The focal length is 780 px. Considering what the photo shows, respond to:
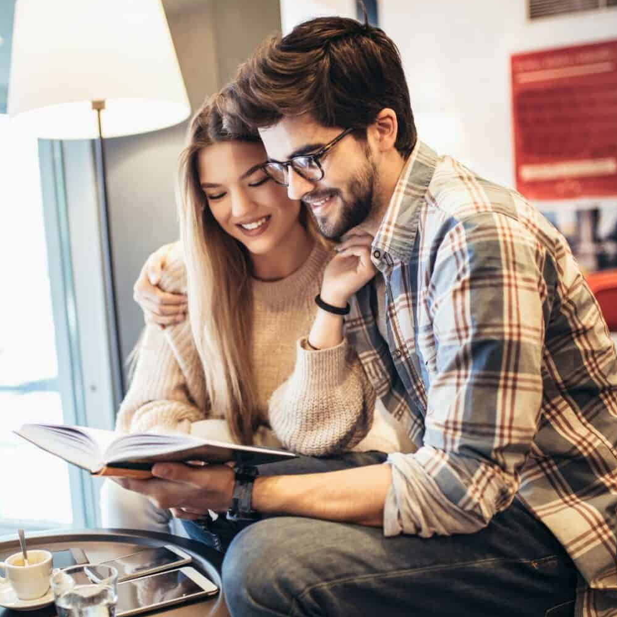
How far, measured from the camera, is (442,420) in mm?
1083

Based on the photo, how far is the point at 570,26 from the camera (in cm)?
334

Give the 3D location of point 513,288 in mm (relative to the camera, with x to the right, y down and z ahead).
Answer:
(278, -28, 1055)

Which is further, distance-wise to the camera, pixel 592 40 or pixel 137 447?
pixel 592 40

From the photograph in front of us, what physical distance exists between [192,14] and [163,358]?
144 centimetres

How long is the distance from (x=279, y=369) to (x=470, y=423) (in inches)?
33.7

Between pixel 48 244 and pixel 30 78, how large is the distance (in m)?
1.08

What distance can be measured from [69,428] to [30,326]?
6.20 feet

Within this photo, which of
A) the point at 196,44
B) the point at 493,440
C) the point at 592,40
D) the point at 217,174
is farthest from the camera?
the point at 592,40

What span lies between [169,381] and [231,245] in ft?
1.17

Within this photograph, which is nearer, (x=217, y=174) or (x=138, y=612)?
(x=138, y=612)

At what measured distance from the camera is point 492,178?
138 inches

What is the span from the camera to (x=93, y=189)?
2.87 m

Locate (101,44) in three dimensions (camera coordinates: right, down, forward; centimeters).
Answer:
(-52, -66, 194)

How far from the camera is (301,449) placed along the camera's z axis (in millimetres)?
1665

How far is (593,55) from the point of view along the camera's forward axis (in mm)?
3307

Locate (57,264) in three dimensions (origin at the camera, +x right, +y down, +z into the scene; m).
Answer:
(-0.95, -0.17, 2.95)

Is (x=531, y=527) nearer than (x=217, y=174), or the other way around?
(x=531, y=527)

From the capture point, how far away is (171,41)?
2093 millimetres

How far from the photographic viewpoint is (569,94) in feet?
11.0

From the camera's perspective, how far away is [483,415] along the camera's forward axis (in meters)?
1.05

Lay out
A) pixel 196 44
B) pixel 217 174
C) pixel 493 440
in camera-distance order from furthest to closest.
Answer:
pixel 196 44 > pixel 217 174 > pixel 493 440

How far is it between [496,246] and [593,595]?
53cm
